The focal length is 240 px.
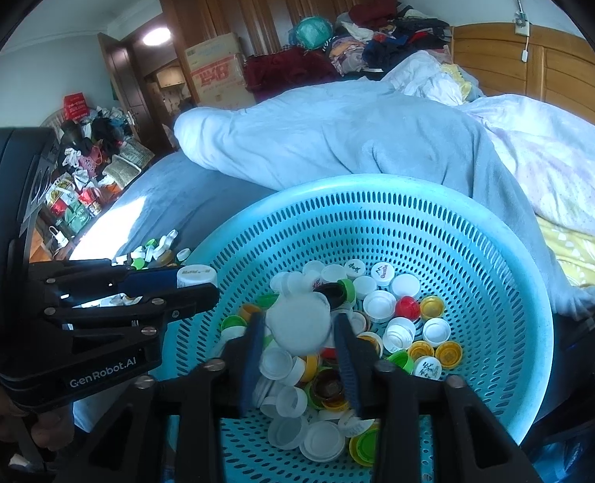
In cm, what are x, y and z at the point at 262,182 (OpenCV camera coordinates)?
(-9.0, -15.3, 60.7)

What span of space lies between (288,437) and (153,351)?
0.531 feet

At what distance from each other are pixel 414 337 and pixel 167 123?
132.26 inches

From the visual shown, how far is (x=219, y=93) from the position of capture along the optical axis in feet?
4.806

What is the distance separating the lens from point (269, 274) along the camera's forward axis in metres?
0.331

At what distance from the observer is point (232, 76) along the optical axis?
140.6 centimetres

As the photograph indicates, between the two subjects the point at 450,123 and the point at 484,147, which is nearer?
the point at 484,147

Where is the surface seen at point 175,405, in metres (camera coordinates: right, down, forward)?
(-0.038, 0.051, 0.056)

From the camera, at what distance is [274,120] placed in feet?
3.010

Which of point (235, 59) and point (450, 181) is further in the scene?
point (235, 59)

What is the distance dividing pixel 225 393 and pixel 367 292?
24.7 centimetres

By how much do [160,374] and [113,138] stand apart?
2303 mm

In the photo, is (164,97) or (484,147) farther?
(164,97)

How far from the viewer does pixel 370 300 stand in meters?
0.276

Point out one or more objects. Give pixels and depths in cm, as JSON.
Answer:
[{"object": "cardboard box", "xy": [218, 67], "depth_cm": 136.8}, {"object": "blurred white cap", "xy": [298, 325], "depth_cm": 11.2}, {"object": "light-blue perforated basket", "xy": [497, 236], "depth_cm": 18.0}]

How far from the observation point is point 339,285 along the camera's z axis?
0.929ft

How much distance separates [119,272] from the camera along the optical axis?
132 mm

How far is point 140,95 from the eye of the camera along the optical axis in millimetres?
1927
